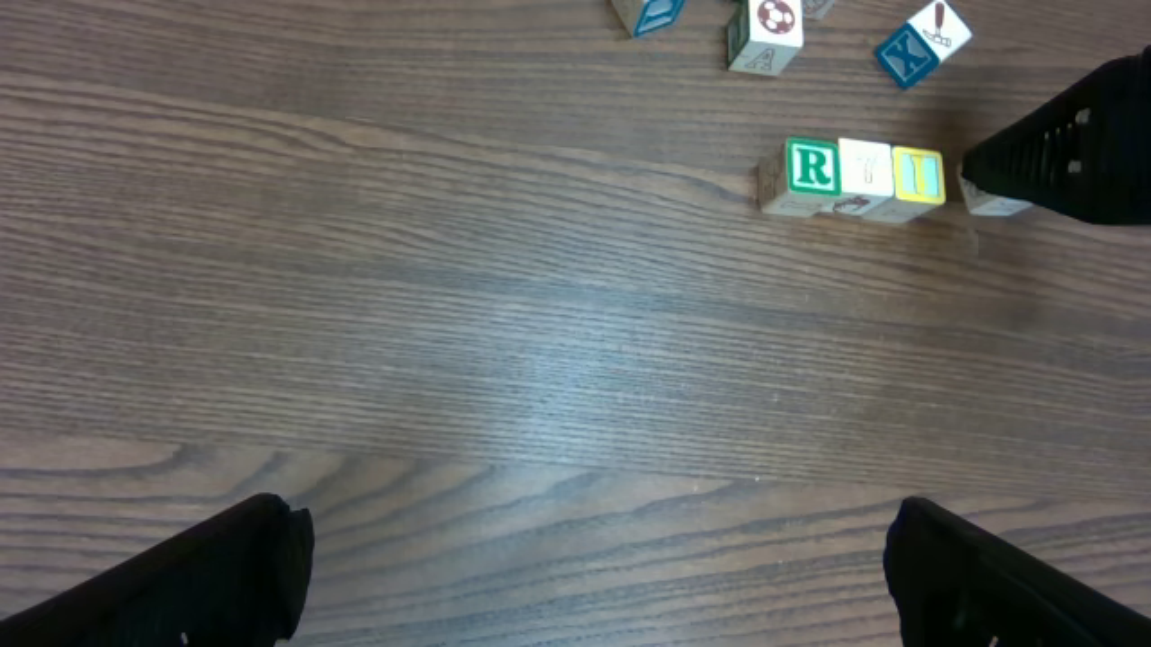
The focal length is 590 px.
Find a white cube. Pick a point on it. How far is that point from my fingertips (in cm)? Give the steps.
Where the fingertips would meet: at (571, 531), depth ≈ 9.5 cm
White cube: at (765, 27), depth ≈ 30.6 cm
Ahead = object depth - fingertip depth = 30.6 - 9.5 = 21.1 cm
Right of the fingertips ≈ 10.0 cm
Down from the fingertips ≈ -19.0 cm
Straight-line distance = √(ahead² + right² + down²) = √(21.1² + 10.0² + (-19.0)²) = 30.1 cm
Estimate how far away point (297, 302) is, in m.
0.27
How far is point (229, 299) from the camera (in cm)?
26.4
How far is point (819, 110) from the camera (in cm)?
33.8
